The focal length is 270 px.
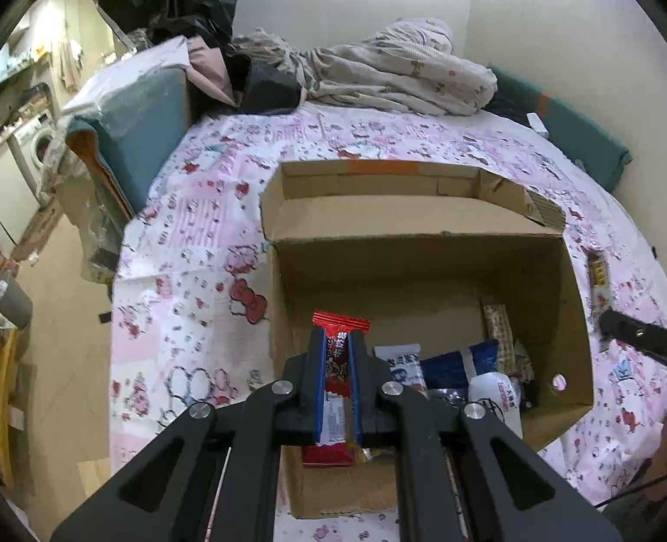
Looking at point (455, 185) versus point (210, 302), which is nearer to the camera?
point (210, 302)

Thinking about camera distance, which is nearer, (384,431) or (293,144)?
(384,431)

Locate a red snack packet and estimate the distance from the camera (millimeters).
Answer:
(339, 368), 120 millimeters

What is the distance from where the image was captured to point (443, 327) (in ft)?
0.851

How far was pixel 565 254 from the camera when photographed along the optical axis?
0.194 metres

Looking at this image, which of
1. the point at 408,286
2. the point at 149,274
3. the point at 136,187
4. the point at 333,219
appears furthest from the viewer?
the point at 136,187

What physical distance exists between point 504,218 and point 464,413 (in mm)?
231

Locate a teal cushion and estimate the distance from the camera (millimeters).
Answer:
(147,124), 355 millimeters

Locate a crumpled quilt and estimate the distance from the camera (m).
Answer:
(399, 68), 0.696 m

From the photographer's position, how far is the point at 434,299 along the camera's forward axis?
10.60 inches

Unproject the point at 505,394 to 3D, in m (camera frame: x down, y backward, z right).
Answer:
(0.102, -0.169, 0.141)

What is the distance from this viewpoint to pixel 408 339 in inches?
9.93

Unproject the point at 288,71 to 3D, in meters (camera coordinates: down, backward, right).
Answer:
(-0.761, -0.809, -0.173)

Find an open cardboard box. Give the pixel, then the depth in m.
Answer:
(420, 259), 0.217 m

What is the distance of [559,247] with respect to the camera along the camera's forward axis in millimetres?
200

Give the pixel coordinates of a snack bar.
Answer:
[598,277]

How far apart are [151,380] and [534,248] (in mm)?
435

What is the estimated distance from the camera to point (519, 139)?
2.377 feet

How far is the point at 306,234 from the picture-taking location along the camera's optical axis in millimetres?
176

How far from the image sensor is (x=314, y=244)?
175mm

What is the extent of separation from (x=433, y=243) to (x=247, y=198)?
32.2 centimetres

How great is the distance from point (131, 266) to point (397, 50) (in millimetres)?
976
